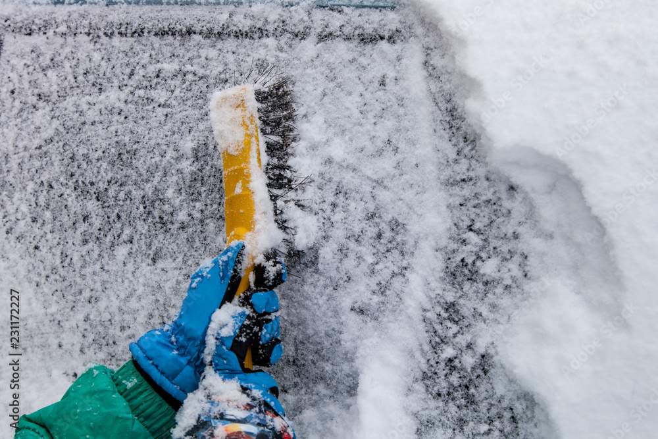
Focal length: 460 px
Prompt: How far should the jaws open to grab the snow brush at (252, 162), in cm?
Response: I'd put it at 9.1 cm.

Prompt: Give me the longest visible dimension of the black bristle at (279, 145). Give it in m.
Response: Looks like 0.235 m.

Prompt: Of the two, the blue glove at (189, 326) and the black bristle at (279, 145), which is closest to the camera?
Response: The nearer one is the blue glove.

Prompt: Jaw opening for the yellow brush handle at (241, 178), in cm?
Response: 4.1 cm

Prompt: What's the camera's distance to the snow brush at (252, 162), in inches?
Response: It's about 19.5 in away.

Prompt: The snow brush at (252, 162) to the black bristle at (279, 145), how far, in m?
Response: I'd say 0.055 m.

